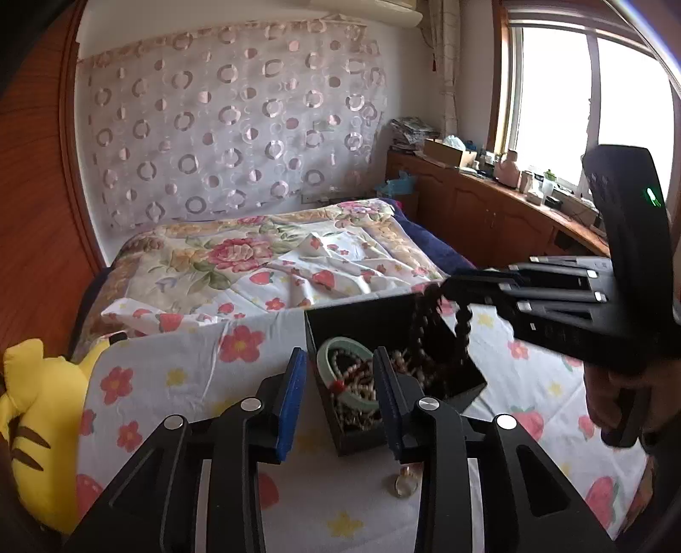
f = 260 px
How far are pixel column 422, row 104 and the long wooden counter at column 510, row 217 from each other, in cm? Leave out the unit.
143.7
Which one's nearer, the black open jewelry box at column 463, row 378 or the long wooden counter at column 510, row 217?
black open jewelry box
Quick one: pixel column 387, row 280 or pixel column 194, row 87, which is farther out from the camera?
pixel column 194, row 87
Which is the more faraway one, pixel column 405, row 212 or pixel column 364, row 369?
pixel column 405, row 212
If you measured straight from pixel column 405, row 212 to pixel column 536, row 437 with a ruler, what would you get, in cm? Leave out the unit.
182.0
Find the depth of pixel column 536, row 437. (Unit: cm) Leave out the unit.
18.1
What is the distance between the camera and pixel column 171, row 226, in cm? Leave out the unit.
106.6
How far is pixel column 422, row 104 from where the picture was taken, in cm? Leave out the unit.
182.9
